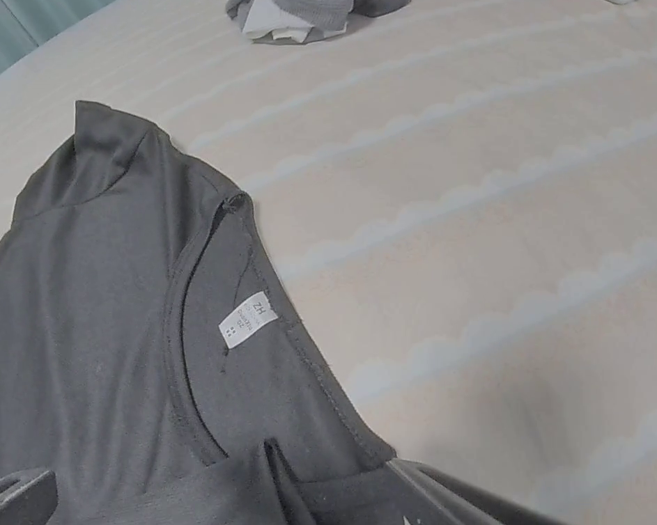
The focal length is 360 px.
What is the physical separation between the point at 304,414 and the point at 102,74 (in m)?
0.585

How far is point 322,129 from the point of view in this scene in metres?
0.272

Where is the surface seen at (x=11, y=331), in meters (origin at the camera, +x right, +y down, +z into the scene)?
(-0.238, 0.051, 0.200)

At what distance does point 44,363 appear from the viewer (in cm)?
18.3

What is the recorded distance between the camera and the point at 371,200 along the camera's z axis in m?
0.228

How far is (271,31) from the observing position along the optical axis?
1.195ft

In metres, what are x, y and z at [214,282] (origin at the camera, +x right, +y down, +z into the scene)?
(-0.067, 0.012, 0.208)

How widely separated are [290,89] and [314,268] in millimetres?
191

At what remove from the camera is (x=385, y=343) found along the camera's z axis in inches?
7.03

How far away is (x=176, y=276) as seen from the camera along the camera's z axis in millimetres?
210

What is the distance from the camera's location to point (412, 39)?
33.0 cm

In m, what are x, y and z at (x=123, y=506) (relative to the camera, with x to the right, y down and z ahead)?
(-0.093, 0.122, 0.133)

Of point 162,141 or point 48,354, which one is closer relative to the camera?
point 48,354

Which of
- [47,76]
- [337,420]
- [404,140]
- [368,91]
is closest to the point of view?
[337,420]

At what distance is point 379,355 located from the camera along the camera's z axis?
6.91 inches

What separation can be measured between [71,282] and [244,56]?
30.4 centimetres

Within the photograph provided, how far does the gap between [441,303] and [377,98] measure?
17.9 centimetres

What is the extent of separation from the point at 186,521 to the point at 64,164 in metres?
0.335

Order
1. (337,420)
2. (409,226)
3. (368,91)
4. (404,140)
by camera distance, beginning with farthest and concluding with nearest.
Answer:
(368,91)
(404,140)
(409,226)
(337,420)

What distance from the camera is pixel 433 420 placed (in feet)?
0.509

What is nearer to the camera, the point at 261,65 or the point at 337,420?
the point at 337,420

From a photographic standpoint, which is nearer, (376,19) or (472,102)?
(472,102)

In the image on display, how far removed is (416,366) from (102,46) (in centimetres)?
79.1
